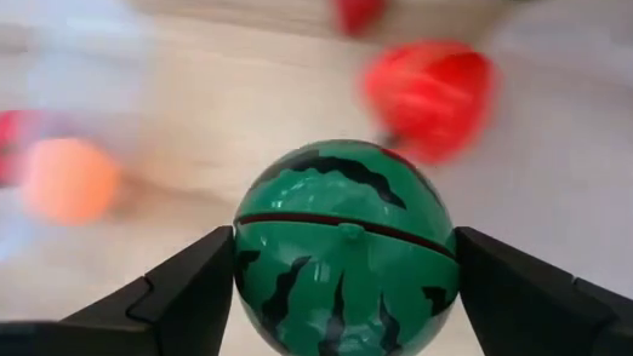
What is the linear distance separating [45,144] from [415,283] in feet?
0.84

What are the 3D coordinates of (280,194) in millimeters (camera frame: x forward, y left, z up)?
(91, 8, -4)

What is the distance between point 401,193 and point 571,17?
0.16m

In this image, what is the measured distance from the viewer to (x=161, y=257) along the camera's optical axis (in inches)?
10.46

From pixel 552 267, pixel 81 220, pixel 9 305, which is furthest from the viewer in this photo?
pixel 9 305

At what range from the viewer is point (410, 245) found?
8.4cm

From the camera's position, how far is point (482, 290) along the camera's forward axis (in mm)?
92

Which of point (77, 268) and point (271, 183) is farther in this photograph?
point (77, 268)

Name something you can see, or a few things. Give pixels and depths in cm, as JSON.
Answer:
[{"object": "green striped toy watermelon", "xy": [344, 256], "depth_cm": 8.2}]

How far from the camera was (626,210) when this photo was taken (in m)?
0.18

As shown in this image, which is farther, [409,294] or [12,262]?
[12,262]

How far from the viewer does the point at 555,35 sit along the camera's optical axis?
0.621ft

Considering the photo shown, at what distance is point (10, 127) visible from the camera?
0.816 ft

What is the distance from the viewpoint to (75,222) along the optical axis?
0.806 feet

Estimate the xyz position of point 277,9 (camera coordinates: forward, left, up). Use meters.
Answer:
(0.248, 0.025, 0.107)

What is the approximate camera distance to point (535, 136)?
195mm

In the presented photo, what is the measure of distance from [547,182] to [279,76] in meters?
0.16

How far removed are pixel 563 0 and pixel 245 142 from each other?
18.7cm
